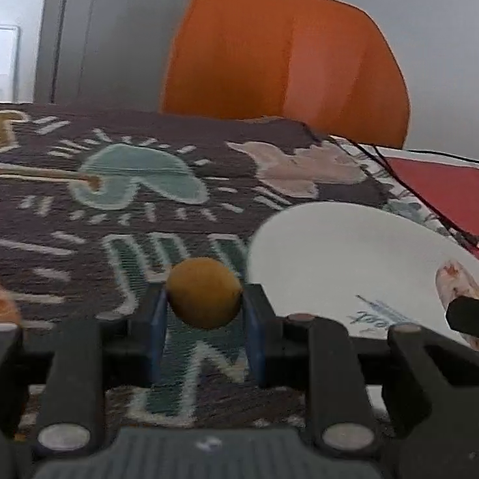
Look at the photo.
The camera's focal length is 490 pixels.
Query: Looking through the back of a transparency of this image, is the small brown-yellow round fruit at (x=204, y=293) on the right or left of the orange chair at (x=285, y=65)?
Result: Right.
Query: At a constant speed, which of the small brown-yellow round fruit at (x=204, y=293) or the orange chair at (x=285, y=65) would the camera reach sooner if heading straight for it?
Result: The small brown-yellow round fruit.
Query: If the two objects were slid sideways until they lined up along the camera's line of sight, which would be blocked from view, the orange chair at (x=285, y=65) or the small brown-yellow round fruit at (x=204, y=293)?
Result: The orange chair.
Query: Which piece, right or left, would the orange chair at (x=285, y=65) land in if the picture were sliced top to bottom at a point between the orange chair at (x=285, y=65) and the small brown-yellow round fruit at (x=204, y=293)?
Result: Right.
